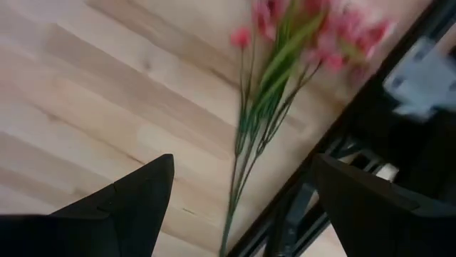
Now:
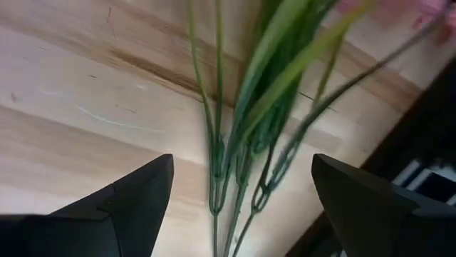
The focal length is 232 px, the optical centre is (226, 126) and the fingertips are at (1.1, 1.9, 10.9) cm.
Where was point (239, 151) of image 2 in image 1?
[254, 119]
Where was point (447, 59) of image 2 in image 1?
[358, 90]
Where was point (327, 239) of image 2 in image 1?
[295, 184]
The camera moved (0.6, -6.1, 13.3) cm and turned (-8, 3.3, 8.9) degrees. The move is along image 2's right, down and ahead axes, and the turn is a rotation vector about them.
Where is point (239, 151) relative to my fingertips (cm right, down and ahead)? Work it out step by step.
Same point in image 1: (254, 119)
Lens distortion: small
Without the rotation = (254, 119) rotated by (8, -3.3, -8.9) degrees = (237, 83)
Parallax in y = 83 − 151 = -68 px
Pixels from centre = 83 − 126 = -43 px
Depth = (focal length × move down − pixels from centre × move ahead) ÷ parallax = (232 × (-6.1) − (-43) × 13.3) ÷ (-68) = (-1415.2 − (-571.9)) ÷ (-68) = -843.3 ÷ (-68) = 12.4 cm
Right of the camera = (x − centre x) × depth ÷ focal length = (239 − 226) × 12.4 ÷ 232 = 0.7 cm
Down from the camera = (y − centre y) × depth ÷ focal length = (151 − 126) × 12.4 ÷ 232 = 1.3 cm
From the fingertips = (right, down, depth) − fingertips = (0.7, 1.3, 12.4) − (1.1, 1.9, 10.9) = (-0.4, -0.6, 1.5) cm
Would the fingertips close on that exact spot? no
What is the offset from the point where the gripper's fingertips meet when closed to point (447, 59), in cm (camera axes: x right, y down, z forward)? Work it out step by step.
Same point in image 1: (358, 90)
Lens distortion: small
Without the rotation = (358, 90) rotated by (8, -3.3, -8.9) degrees = (336, 38)
Parallax in x = 336 − 447 = -111 px
Pixels from centre = 336 − 226 = 110 px
Depth = (focal length × move right − pixels from centre × move ahead) ÷ parallax = (232 × 0.6 − 110 × 13.3) ÷ (-111) = (139.2 − 1463) ÷ (-111) = -1323.8 ÷ (-111) = 11.9 cm
Right of the camera ≈ 11.5 cm
Down from the camera ≈ -3.4 cm
From the fingertips = (right, down, depth) − fingertips = (11.5, -3.4, 11.9) − (1.1, 1.9, 10.9) = (10.4, -5.3, 1.0) cm
Would the fingertips close on that exact spot? no
